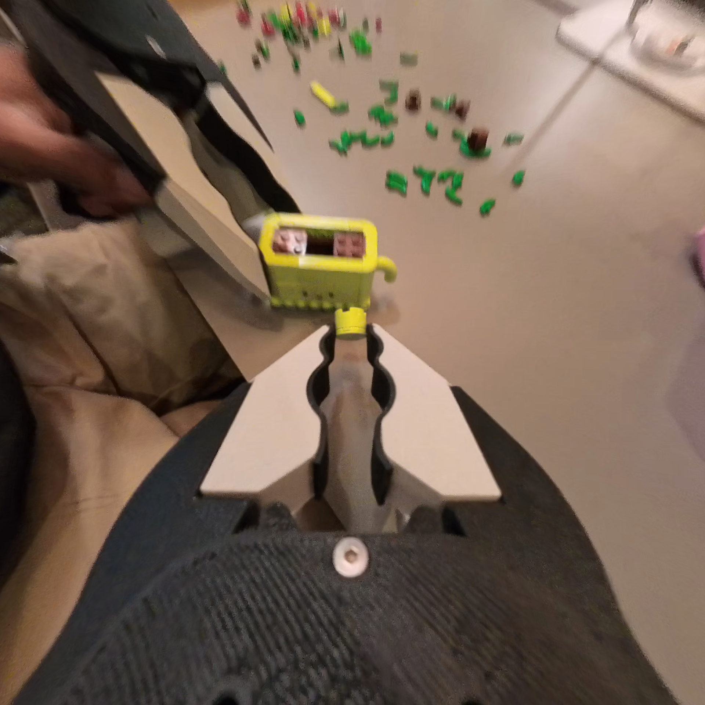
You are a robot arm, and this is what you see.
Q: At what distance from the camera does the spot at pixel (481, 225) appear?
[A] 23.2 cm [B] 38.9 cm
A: [A]
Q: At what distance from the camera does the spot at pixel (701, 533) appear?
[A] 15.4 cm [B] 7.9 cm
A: [A]
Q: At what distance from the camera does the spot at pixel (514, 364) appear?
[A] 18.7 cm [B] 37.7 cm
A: [A]
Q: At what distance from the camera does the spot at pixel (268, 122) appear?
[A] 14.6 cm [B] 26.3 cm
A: [B]
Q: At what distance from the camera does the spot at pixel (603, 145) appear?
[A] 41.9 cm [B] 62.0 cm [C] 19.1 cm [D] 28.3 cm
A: [D]
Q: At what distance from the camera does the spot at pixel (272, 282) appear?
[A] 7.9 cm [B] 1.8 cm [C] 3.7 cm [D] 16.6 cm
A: [D]
